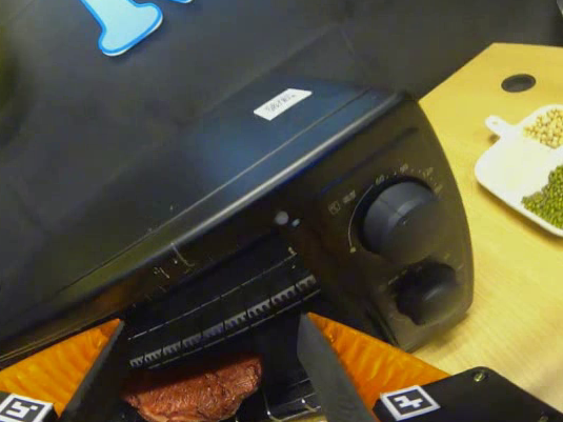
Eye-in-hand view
**Question:** How much distance separates the camera from the electric oven seen at (203,218)? Roughly is fine. Write numbers in words. Don't guess: give "N/A" if it isn't shown.
**Answer:** Twelve centimetres.

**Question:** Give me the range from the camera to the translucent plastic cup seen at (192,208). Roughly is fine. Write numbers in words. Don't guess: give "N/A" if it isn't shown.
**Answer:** N/A

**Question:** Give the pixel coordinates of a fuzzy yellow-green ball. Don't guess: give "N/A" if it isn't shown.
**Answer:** N/A

**Question:** depth of the spot at pixel (65,41)
Roughly is fine. Write numbers in words.
**Answer:** Thirty-five centimetres.

